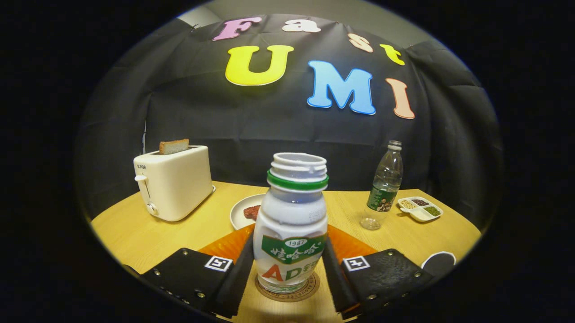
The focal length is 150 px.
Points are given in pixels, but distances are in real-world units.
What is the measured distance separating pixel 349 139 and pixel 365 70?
439 mm

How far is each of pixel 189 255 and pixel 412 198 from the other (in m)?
0.581

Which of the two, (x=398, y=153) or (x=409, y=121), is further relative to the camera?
(x=409, y=121)

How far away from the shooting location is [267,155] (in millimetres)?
546

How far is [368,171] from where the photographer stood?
592mm

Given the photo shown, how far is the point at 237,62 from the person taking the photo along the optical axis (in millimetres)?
448

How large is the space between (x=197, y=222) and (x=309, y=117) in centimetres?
53.2

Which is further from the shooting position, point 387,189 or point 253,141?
point 253,141

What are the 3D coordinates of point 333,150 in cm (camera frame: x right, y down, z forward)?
(16.2, -7.4, 56.1)

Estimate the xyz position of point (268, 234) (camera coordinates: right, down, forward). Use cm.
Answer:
(-1.6, 5.3, 9.0)

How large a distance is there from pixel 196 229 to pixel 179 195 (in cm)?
9.3

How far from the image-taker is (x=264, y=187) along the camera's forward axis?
20.77 inches

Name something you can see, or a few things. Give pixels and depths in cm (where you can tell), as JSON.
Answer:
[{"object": "uncapped bottle", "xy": [290, 224], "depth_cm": 8.8}, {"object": "desk", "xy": [135, 233]}, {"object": "plate", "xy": [240, 207], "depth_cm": 32.3}, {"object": "coaster", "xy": [289, 297]}, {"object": "toaster", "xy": [175, 183], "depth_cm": 22.9}, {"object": "clear water bottle", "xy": [385, 183]}]

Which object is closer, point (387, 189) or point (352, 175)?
point (387, 189)

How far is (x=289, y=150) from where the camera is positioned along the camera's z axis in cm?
54.9

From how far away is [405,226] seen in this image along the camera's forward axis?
24.9 centimetres

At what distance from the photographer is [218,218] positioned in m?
0.302

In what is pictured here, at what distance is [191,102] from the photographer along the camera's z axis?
1.546 ft
